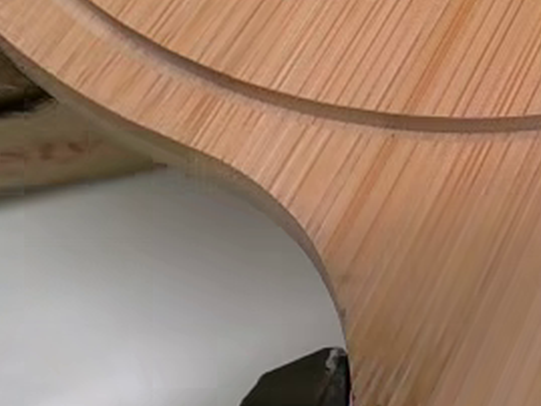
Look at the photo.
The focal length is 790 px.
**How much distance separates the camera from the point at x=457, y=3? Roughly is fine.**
116 millimeters.

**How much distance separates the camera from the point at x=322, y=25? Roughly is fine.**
117 millimeters.

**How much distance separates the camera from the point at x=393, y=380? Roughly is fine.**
91 millimeters.

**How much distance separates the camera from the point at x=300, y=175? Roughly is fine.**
109 millimeters.

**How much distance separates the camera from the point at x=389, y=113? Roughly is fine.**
111 millimeters.

